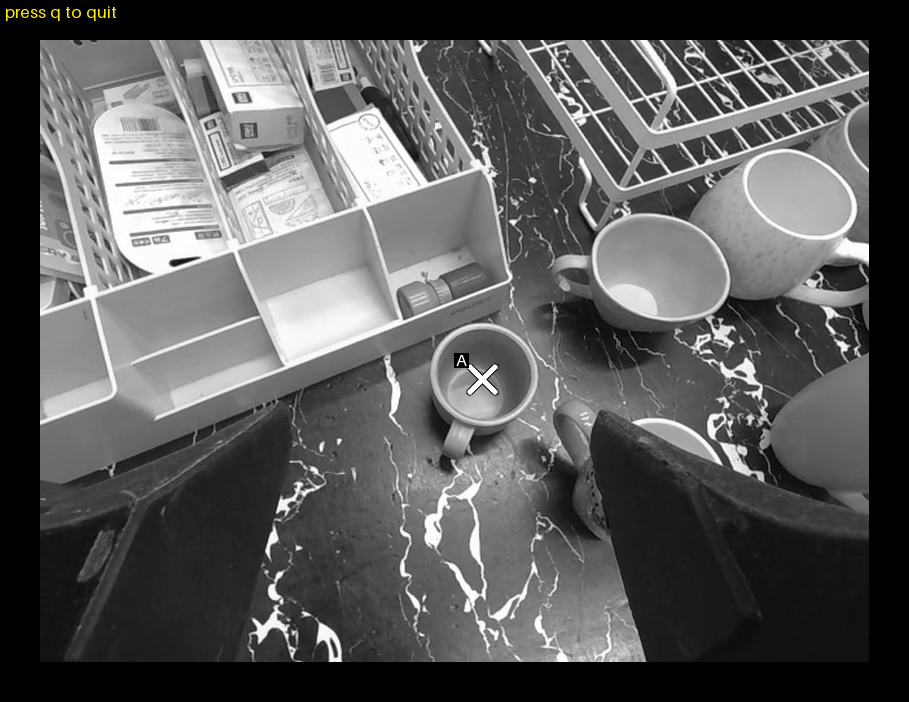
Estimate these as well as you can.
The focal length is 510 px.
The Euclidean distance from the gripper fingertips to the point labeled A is 208 mm.
